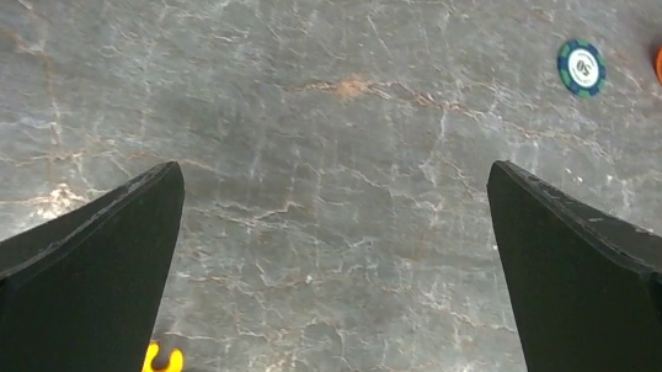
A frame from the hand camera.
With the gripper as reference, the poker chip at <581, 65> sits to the right.
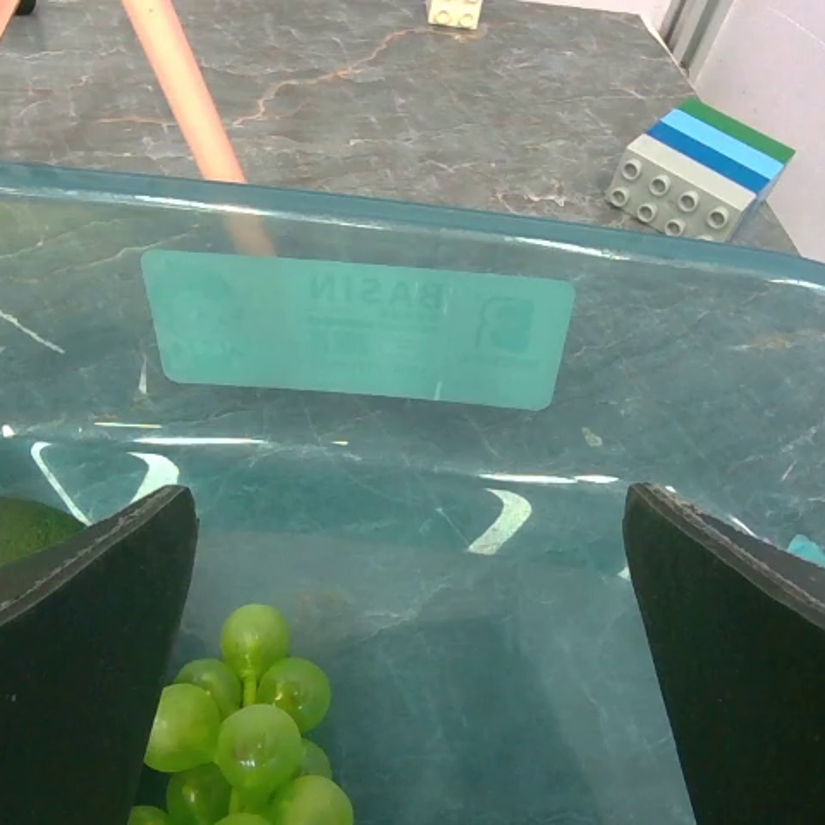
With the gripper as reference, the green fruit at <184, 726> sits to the left.
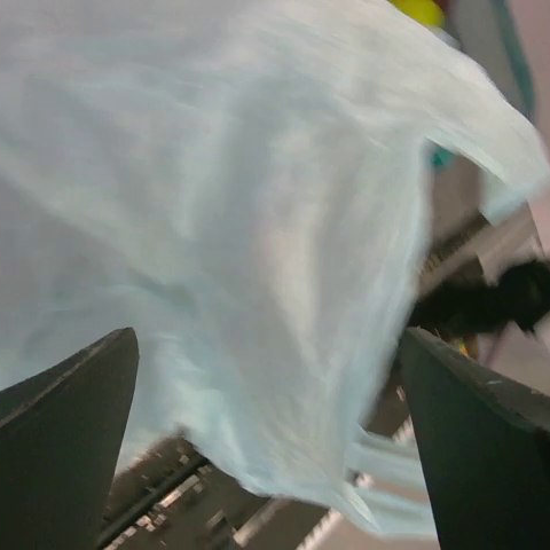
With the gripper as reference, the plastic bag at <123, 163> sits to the left.
